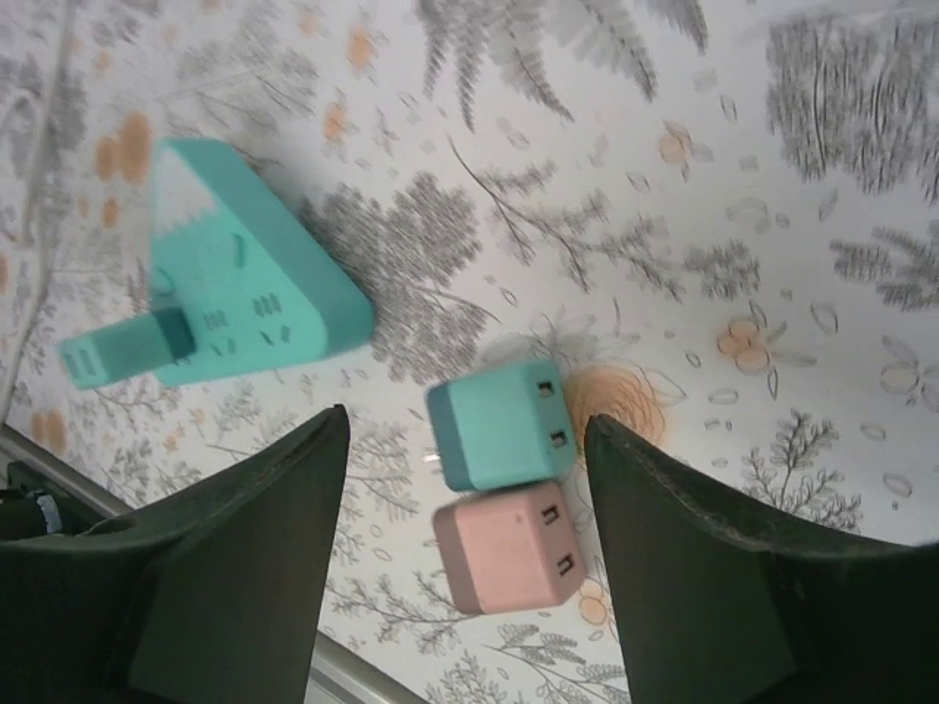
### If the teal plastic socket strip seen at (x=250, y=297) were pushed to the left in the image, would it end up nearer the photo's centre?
no

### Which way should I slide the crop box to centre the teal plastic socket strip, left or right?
left

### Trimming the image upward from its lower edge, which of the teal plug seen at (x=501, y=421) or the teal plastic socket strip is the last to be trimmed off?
the teal plastic socket strip

